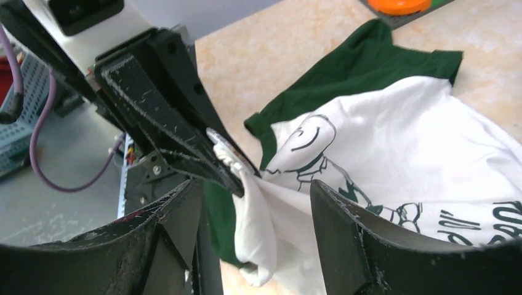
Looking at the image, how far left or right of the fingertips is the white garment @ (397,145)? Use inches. Right by 7.2 in.
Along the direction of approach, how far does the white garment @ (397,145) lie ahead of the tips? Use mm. 145 mm.
